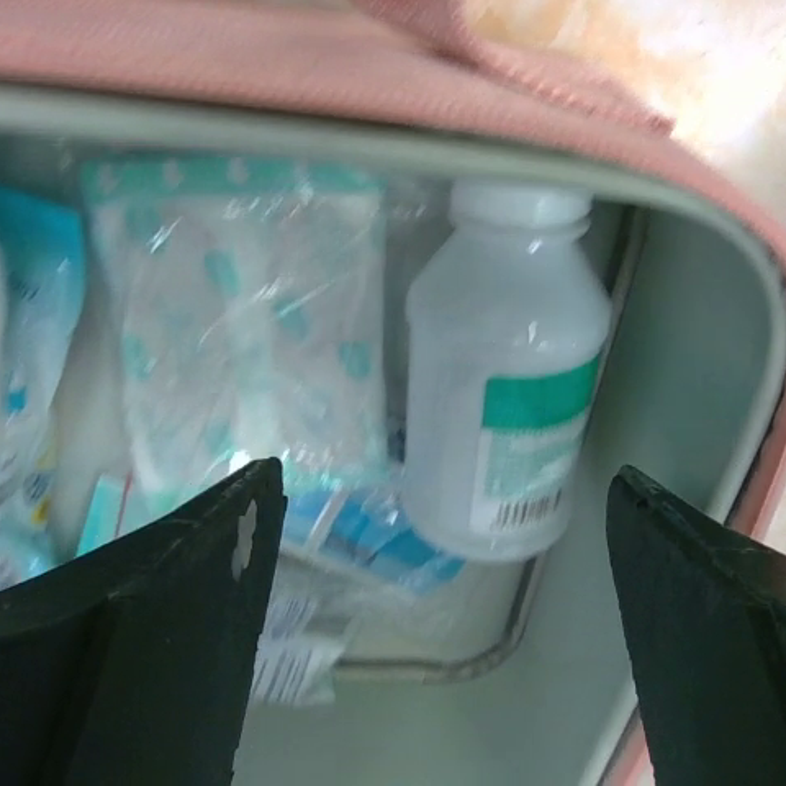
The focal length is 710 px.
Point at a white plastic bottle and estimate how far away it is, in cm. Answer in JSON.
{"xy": [506, 295], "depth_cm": 14.7}
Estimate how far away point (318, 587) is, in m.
0.22
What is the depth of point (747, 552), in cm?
9.6
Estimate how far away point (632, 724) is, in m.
0.17
